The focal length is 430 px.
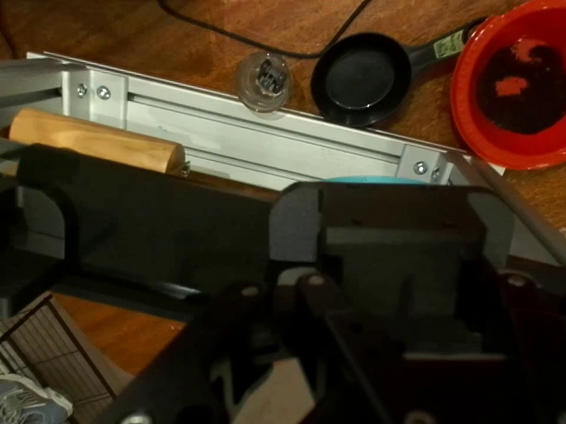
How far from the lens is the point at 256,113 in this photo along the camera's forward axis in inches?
16.20

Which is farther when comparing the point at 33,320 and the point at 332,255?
the point at 33,320

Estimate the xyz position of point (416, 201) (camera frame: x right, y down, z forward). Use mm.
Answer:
(49, -4, 156)

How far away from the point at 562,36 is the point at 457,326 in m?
0.359

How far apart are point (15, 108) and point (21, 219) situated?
0.566 feet

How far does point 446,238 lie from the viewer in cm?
13.8

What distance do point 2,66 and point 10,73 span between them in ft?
0.061

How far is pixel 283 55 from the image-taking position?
0.429 meters

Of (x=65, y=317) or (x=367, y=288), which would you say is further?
(x=65, y=317)

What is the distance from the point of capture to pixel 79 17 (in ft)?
1.469

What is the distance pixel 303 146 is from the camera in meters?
0.419

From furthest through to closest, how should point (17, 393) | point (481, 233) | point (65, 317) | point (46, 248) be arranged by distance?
1. point (65, 317)
2. point (17, 393)
3. point (46, 248)
4. point (481, 233)

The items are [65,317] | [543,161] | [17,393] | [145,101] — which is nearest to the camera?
[543,161]

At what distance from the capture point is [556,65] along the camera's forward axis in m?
0.394

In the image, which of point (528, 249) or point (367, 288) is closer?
point (367, 288)

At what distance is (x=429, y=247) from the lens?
5.45 inches

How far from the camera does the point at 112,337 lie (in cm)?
59.4

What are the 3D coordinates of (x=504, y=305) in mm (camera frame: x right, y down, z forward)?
(56, 24, 105)

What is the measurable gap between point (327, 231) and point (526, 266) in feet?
0.375

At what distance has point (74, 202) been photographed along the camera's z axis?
0.216 m

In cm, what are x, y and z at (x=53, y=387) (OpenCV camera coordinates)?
(-80.1, 61.7, 156.8)

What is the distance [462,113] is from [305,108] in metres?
0.152

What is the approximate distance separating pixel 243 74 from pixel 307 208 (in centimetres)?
26.2
